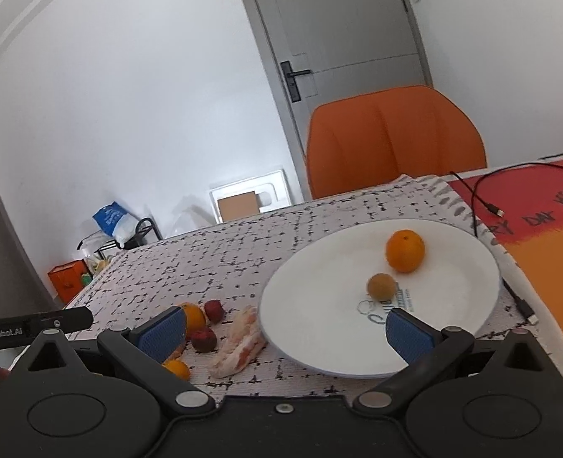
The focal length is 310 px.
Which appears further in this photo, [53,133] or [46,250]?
[46,250]

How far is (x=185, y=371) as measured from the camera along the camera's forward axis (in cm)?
24.6

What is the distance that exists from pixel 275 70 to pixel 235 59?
0.235 m

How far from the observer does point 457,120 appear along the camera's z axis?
681 millimetres

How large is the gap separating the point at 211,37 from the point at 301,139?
31.27 inches

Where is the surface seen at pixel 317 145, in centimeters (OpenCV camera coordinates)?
(8.7, -20.0, 73.0)

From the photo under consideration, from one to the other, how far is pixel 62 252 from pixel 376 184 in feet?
8.530

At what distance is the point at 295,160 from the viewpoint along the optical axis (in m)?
1.746

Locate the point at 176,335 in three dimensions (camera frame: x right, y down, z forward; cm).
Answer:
(-4.1, 4.1, 11.3)

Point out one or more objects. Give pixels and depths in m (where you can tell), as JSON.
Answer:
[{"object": "orange chair", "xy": [393, 142], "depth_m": 0.769}, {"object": "small brown fruit", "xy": [380, 286], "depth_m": 0.260}, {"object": "white plate", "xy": [317, 318], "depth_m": 0.272}, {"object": "small orange", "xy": [177, 369]}]

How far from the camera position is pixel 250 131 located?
171.4 cm

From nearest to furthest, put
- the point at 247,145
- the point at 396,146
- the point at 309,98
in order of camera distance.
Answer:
the point at 396,146 < the point at 309,98 < the point at 247,145

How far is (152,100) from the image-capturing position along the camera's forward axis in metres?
1.673

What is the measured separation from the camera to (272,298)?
27.5 cm

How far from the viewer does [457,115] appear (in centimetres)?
68.2

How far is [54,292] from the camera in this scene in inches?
90.63

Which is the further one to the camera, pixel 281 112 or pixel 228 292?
pixel 281 112

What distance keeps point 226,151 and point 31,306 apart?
2.287 m
